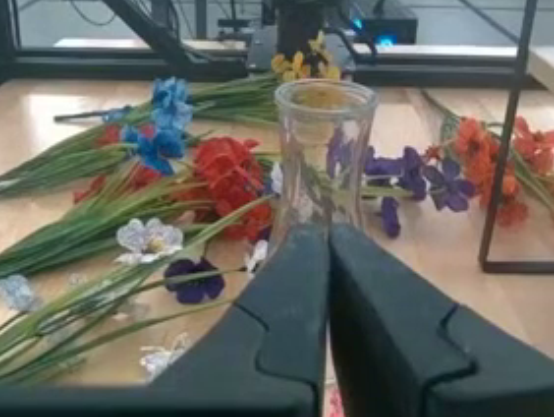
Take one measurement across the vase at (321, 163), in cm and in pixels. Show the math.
Actual size ≈ 3.5 cm
Edges: (281, 162), (362, 165)
Size in pixels = √((362 - 281)² + (165 - 162)²) = 81 px
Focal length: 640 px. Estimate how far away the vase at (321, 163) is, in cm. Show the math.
Distance = focal length × actual size / size in pixels = 640 × 3.5 / 81 = 27.7 cm
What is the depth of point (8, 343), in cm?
30.3
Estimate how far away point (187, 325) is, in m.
0.34
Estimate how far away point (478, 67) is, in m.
0.75
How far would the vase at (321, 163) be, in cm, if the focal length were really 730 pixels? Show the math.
Distance = focal length × actual size / size in pixels = 730 × 3.5 / 81 = 31.5 cm
